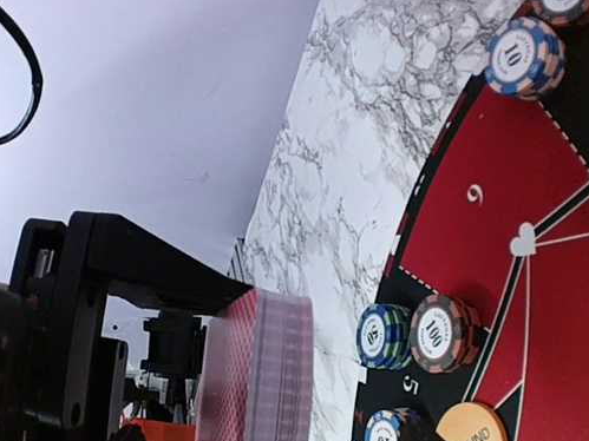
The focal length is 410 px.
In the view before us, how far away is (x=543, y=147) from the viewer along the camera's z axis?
0.16 metres

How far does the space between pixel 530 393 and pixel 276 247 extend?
37.8cm

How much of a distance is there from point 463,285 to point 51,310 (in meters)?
0.19

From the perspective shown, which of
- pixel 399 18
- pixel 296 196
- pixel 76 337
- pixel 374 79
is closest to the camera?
pixel 76 337

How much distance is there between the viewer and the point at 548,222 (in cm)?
15.7

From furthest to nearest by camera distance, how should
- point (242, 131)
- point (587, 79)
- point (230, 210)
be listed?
point (230, 210), point (242, 131), point (587, 79)

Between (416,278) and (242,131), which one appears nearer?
(416,278)

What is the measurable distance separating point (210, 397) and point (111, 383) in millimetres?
47

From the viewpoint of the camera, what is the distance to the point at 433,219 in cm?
23.4

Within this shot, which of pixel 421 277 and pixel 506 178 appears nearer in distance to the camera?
pixel 506 178

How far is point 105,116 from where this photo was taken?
0.54 meters

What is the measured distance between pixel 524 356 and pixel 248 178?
0.54 metres

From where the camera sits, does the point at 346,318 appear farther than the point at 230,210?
No

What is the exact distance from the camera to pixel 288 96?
23.20 inches

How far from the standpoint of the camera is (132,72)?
0.52 m

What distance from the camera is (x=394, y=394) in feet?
0.77

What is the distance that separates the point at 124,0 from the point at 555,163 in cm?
53.5

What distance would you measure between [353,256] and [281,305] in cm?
22.5

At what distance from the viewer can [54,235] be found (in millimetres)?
119

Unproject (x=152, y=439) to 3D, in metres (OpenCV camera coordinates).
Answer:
(-0.299, 0.467, 0.747)

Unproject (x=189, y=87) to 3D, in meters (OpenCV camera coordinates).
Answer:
(-0.149, -0.192, 0.553)

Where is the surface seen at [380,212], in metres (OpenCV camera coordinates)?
(0.063, -0.006, 0.294)

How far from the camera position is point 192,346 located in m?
0.47
